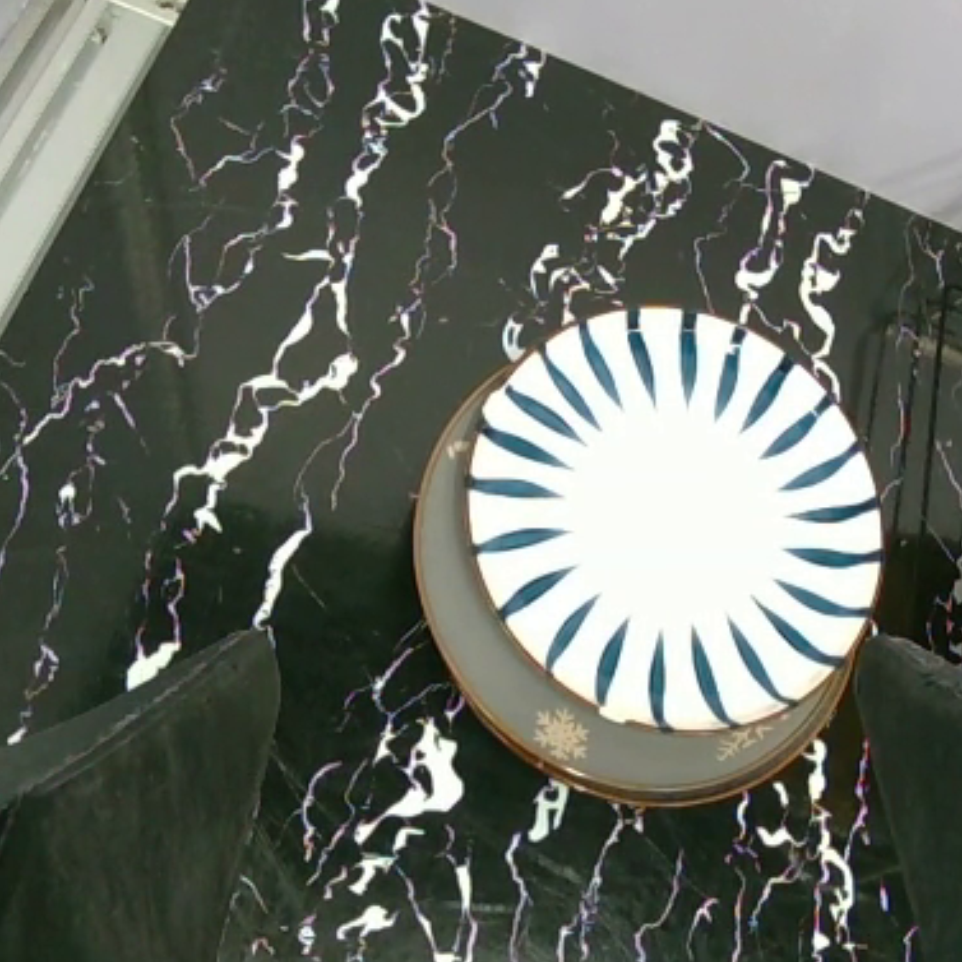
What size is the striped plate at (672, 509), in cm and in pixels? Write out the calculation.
Physical size ≈ 19.9 cm
Edges: (605, 315), (742, 724)
Size in the image = √((742 - 605)² + (724 - 315)²) = 431 px
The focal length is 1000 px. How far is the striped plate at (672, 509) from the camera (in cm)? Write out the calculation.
Distance from the camera = focal length × physical size / size in the image = 1000 × 19.9 / 431 = 46.2 cm
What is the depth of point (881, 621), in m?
0.52
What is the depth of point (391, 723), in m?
0.43
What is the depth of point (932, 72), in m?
0.53
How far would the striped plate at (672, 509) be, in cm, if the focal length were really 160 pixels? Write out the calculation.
Distance from the camera = focal length × physical size / size in the image = 160 × 19.9 / 431 = 7.4 cm
